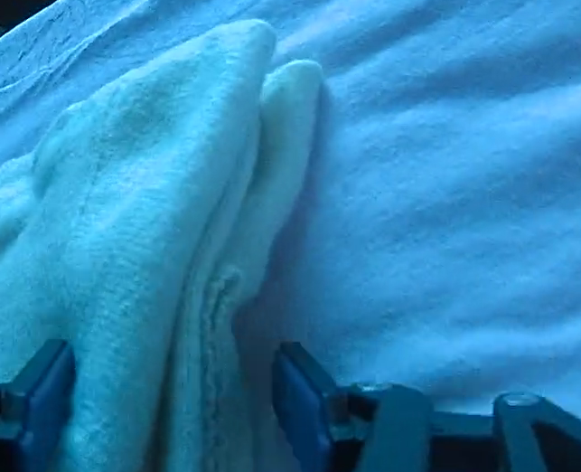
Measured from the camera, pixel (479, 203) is 14.8 centimetres away.
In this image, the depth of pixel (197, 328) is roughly 13.0 centimetres.
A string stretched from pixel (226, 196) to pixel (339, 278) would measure 3.7 centimetres.
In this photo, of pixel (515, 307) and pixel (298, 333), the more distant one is pixel (298, 333).
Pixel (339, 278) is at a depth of 16.3 centimetres.
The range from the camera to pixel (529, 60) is 15.4 centimetres.
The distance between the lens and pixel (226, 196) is 14.4 centimetres.
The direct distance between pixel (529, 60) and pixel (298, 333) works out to 8.6 centimetres.
